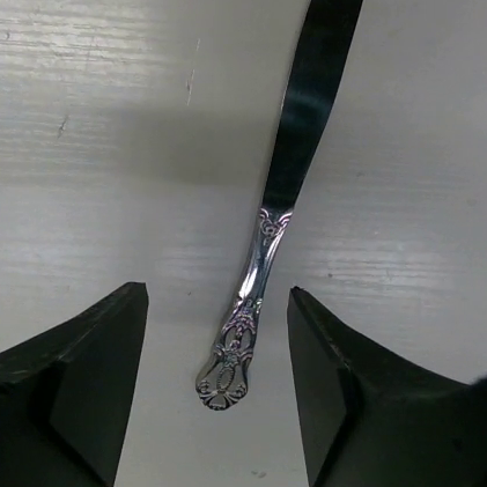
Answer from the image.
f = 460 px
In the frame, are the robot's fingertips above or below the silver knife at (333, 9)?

below

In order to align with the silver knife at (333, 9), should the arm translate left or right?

right

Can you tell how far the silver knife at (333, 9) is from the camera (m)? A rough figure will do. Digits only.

0.16

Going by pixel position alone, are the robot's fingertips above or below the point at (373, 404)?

above

